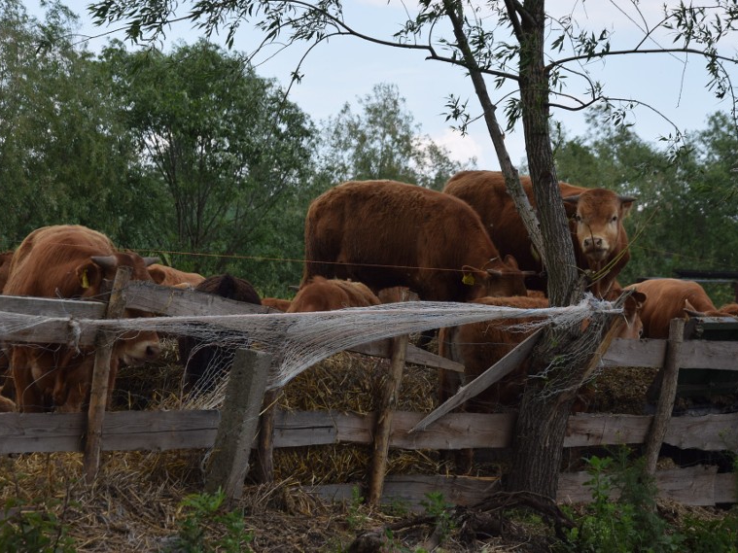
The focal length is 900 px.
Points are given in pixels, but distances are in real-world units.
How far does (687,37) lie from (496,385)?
3325 mm

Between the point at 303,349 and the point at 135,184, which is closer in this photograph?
the point at 303,349

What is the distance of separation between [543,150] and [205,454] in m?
3.57

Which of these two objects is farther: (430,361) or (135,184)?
(135,184)

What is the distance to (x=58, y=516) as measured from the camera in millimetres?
5087

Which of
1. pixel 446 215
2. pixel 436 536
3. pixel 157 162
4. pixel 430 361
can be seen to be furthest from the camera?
pixel 157 162

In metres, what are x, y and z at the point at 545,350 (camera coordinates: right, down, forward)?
(1.44, 0.60, 7.27)

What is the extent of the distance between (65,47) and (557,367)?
4.70 m

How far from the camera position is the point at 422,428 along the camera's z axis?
698 cm

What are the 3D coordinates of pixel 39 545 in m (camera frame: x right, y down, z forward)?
(-1.64, 1.34, 4.45)

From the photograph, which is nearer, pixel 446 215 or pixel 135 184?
pixel 446 215

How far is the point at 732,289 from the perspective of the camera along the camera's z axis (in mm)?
27673

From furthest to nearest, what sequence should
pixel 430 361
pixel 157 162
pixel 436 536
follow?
1. pixel 157 162
2. pixel 430 361
3. pixel 436 536

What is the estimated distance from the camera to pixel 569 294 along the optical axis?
23.8 feet

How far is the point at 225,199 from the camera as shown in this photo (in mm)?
21244

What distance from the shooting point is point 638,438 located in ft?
26.7

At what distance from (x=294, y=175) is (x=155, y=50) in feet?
49.9

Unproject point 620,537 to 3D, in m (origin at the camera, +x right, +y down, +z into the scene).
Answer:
(1.77, 1.84, 6.31)

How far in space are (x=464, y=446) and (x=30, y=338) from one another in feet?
11.6

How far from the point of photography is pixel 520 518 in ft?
23.1

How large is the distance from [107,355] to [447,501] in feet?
9.87

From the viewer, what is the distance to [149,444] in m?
5.77

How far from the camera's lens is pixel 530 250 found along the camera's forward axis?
11.4 metres
